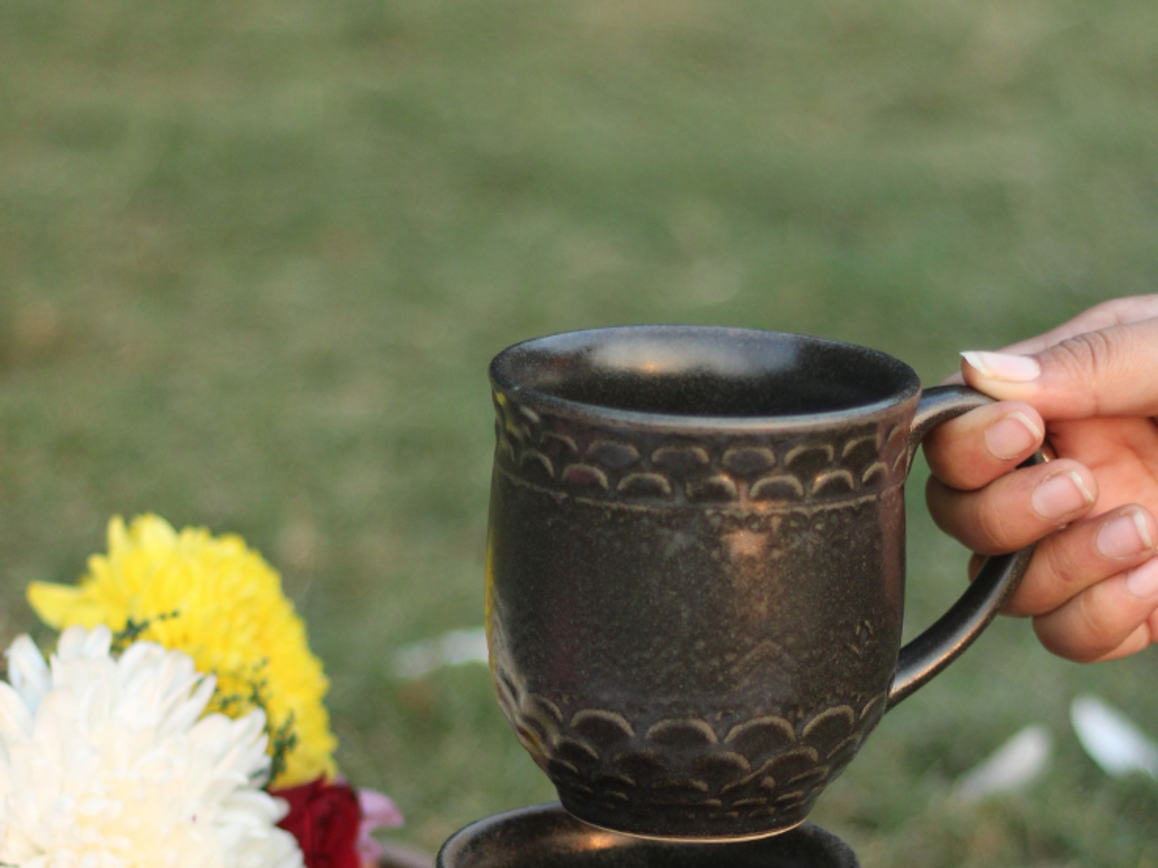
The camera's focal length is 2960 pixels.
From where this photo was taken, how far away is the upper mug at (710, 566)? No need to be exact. 0.54 meters.
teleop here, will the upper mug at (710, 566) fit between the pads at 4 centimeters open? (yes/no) No.
